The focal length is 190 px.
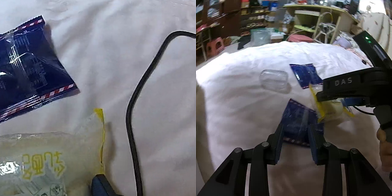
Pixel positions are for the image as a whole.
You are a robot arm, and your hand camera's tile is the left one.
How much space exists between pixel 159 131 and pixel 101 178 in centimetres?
6.2

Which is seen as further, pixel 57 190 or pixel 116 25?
pixel 116 25

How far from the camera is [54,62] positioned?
0.153 metres

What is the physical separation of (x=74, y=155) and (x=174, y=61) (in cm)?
12.5

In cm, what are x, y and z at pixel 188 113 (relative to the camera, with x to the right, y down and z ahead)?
(7.7, 0.9, 14.5)

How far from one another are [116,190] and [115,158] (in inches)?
0.88

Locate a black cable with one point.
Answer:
(129,116)

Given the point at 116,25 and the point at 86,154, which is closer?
the point at 86,154

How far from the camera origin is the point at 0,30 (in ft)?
0.554

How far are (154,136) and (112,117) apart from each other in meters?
0.035

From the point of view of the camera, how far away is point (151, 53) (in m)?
0.165

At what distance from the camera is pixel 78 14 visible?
7.03 inches

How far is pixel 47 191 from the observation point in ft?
0.300

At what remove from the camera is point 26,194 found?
0.087 meters

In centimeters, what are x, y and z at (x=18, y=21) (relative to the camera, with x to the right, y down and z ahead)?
(-7.7, -8.4, 17.4)

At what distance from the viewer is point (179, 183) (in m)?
0.122

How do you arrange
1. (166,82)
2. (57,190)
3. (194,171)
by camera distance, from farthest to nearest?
(166,82) > (194,171) > (57,190)

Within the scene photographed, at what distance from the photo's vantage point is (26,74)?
142 mm
